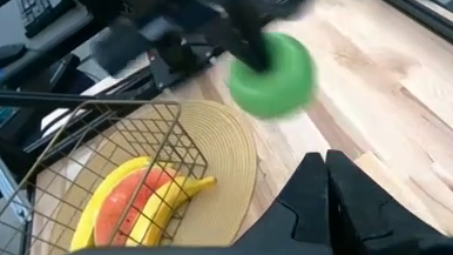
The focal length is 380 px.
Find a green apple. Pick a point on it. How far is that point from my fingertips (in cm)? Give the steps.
Where the fingertips would meet: at (318, 169), depth ≈ 10.9 cm
Green apple: at (274, 75), depth ≈ 32.1 cm
Forward = object depth − fingertip depth = 32.1 − 10.9 = 21.2 cm
Right of the fingertips ≈ -1.7 cm
Down from the fingertips ≈ -4.2 cm
Straight-line distance = √(forward² + right² + down²) = √(21.2² + (-1.7)² + (-4.2)²) = 21.7 cm
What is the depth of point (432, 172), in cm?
43.7
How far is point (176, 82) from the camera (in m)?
0.75
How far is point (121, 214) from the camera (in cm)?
52.4
